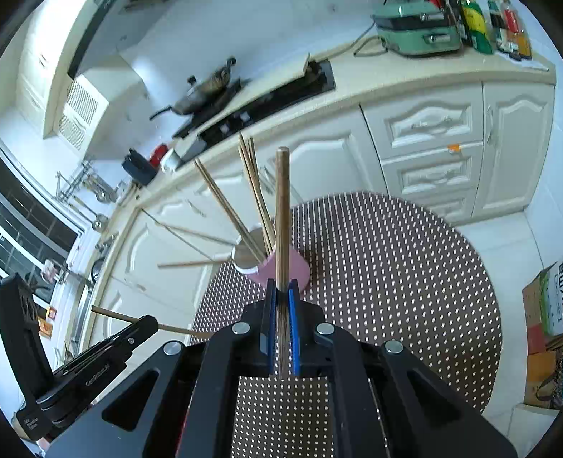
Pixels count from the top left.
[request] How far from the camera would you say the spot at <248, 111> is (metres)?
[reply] About 0.712 metres.
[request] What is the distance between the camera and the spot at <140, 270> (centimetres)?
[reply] About 101.7 centimetres.
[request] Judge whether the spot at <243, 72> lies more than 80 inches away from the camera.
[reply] No.
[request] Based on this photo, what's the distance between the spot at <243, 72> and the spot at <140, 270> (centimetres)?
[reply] About 118.8 centimetres.
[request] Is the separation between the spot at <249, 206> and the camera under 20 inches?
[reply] No.
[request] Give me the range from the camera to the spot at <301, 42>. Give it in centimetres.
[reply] About 75.4 centimetres.
